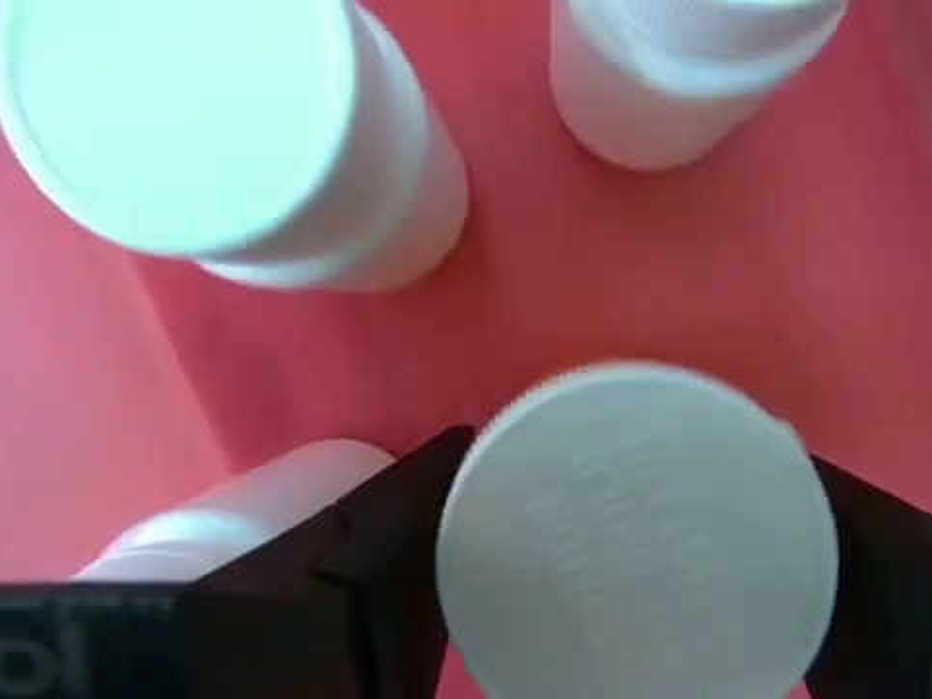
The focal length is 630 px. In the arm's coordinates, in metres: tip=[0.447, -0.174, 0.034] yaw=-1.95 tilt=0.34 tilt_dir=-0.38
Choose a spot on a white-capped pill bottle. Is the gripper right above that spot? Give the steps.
White-capped pill bottle: at (635, 534)
Spot straight below the gripper: (620, 466)
Gap right in the picture ≈ -0.002 m
Gap up in the picture ≈ -0.001 m
Picture right, in the arm's axes = (cos(yaw), sin(yaw)) = (cos(-1.95), sin(-1.95)) = (-0.370, -0.929)
Picture up, in the arm's axes = (-sin(yaw), cos(yaw)) = (0.929, -0.370)
Move = gap right × picture right + gap up × picture up = -0.002 × (-0.370, -0.929) + (-0.001) × (0.929, -0.370) = (0.000, 0.002) m
Target = tip + move = (0.447, -0.174) + (0.000, 0.002) = (0.447, -0.172) m
Distance to move = √(0.000² + 0.002²) = 0.002 m
Lined up (within 0.02 m)? 0.002 < 0.02, so yes
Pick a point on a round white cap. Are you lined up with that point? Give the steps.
Round white cap: at (521, 447)
Spot straight below the gripper: (620, 466)
Gap right in the picture ≈ -0.014 m
Gap up in the picture ≈ 0.009 m
Picture right, in the arm's axes = (cos(yaw), sin(yaw)) = (cos(-1.95), sin(-1.95)) = (-0.370, -0.929)
Picture up, in the arm's axes = (-sin(yaw), cos(yaw)) = (0.929, -0.370)
Move = gap right × picture right + gap up × picture up = -0.014 × (-0.370, -0.929) + 0.009 × (0.929, -0.370) = (0.014, 0.010) m
Target = tip + move = (0.447, -0.174) + (0.014, 0.010) = (0.461, -0.164) m
Distance to move = √(0.014² + 0.010²) = 0.017 m
Lined up (within 0.02 m)? 0.017 < 0.02, so yes
